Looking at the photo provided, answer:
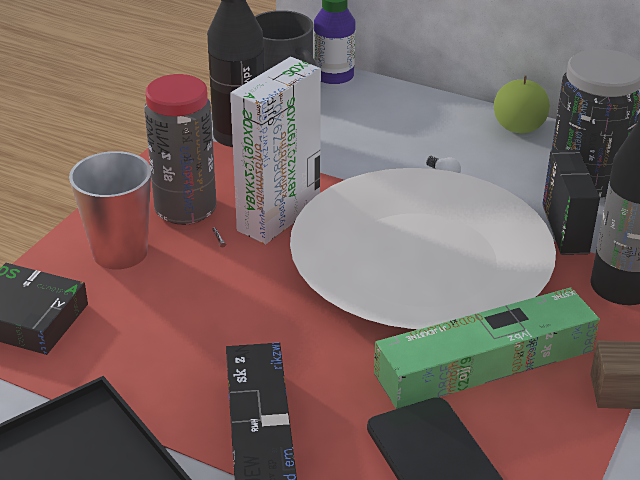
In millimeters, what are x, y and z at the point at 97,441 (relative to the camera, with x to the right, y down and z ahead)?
(-180, 163, 937)

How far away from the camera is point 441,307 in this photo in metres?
1.07

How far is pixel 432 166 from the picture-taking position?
4.100 feet

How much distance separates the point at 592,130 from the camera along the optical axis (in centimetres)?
116.5

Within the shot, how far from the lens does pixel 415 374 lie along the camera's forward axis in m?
0.95

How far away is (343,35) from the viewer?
137.1 cm

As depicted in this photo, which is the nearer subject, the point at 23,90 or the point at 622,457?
the point at 622,457

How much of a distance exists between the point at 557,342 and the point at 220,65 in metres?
0.48

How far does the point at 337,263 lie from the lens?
1.12 meters

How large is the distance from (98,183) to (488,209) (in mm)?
391

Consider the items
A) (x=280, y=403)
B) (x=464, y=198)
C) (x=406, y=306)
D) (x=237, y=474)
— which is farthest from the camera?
(x=464, y=198)

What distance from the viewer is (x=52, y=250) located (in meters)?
1.14

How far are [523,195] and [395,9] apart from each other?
0.30 meters

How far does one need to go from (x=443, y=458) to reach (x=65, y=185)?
1.78m

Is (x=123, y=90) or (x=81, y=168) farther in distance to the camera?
(x=123, y=90)

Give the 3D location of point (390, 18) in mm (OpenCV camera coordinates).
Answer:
(84, -265, 1385)

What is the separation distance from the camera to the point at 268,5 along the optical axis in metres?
3.26

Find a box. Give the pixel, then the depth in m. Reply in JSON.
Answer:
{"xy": [276, 147], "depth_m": 1.099}

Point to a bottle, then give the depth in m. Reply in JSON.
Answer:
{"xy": [334, 42], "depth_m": 1.374}
